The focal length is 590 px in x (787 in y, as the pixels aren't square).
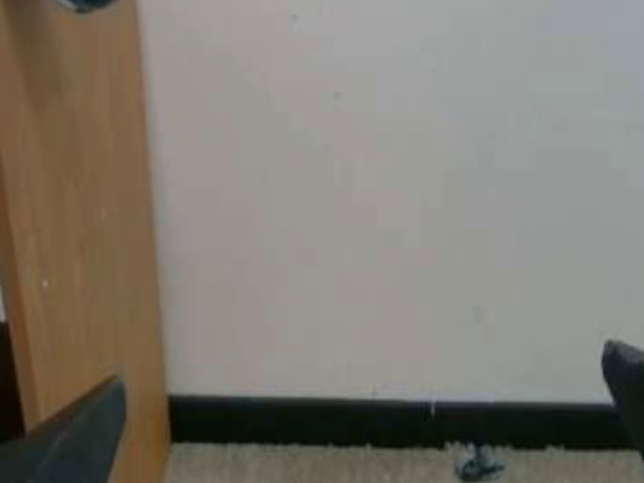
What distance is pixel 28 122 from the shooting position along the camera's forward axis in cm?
40.6

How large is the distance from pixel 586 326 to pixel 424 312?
222 millimetres

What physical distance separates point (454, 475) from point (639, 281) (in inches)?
12.20

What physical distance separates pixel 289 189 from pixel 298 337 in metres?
0.15

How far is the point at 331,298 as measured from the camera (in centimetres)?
76.7

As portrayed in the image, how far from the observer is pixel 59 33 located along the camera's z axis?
460 mm

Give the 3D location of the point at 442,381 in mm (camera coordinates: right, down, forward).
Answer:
(168, 147, 807)

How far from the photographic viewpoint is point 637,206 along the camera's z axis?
0.74 m

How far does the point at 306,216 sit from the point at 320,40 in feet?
0.51

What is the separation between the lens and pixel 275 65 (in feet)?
2.25

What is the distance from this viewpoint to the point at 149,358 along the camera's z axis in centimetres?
69.0

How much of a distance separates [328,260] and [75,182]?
0.34m

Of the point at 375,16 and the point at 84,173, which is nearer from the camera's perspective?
the point at 84,173

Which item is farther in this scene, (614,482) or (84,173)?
(614,482)

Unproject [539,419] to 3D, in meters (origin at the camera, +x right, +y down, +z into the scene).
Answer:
(0.311, 0.191, 0.826)

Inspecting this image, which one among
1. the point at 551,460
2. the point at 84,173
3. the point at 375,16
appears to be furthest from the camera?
the point at 551,460

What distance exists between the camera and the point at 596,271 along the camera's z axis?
2.504 ft

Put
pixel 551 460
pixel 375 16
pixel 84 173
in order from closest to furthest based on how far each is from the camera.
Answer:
pixel 84 173 < pixel 375 16 < pixel 551 460

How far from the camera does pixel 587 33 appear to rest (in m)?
0.68

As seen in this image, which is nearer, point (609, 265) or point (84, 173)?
point (84, 173)

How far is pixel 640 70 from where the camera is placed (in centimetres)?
69.4

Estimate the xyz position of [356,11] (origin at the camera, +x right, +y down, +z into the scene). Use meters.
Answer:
(0.039, -0.189, 0.671)

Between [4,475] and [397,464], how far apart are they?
761 mm
